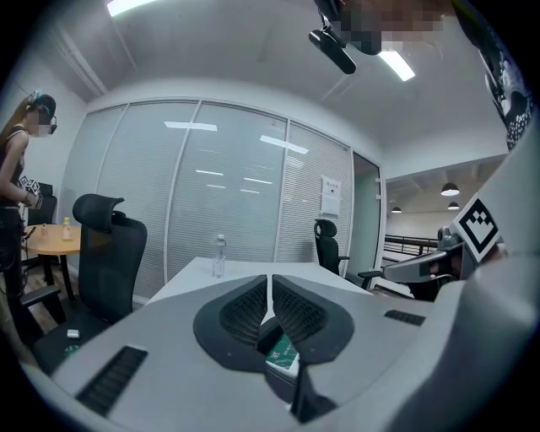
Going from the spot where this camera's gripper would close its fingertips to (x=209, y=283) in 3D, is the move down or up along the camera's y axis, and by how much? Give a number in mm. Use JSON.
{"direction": "down", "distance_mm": 274}

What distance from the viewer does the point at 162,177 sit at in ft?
3.250

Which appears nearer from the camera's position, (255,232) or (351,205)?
(255,232)

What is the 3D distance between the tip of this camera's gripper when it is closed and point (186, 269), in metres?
0.738

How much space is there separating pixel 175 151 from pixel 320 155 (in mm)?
1655

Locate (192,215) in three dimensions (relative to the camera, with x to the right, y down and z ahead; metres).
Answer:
(-0.698, 0.004, 1.076)

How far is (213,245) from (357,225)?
2.378 meters

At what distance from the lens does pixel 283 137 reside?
4.412ft

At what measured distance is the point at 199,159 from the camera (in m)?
1.096

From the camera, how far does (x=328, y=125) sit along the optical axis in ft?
5.144

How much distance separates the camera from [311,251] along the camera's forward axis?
4.620 feet

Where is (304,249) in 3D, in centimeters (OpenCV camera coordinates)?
(40.2, 38.7, 138.1)

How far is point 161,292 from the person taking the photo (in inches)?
14.21

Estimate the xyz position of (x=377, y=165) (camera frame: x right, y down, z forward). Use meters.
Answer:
(2.052, -0.931, 1.875)

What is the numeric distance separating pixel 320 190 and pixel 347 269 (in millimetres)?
1739

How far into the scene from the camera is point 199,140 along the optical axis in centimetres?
109.3

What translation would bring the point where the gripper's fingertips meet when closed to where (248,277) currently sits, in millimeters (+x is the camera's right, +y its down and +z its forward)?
(-118, 289, 546)

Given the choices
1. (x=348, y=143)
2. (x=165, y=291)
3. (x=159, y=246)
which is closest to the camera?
(x=165, y=291)

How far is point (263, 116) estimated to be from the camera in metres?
1.287

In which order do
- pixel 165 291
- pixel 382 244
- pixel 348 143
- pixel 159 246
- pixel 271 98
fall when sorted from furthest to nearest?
pixel 382 244 > pixel 348 143 > pixel 271 98 > pixel 159 246 > pixel 165 291

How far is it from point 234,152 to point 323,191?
1.111m

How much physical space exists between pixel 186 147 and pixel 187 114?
445 millimetres

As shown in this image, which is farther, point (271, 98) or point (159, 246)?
point (271, 98)

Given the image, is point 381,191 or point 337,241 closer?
point 337,241

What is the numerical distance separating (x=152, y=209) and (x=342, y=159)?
2394 millimetres

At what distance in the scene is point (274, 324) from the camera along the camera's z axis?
0.247 m

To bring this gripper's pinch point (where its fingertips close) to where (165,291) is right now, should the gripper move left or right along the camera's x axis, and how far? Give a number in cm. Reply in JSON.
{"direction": "left", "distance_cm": 41.4}
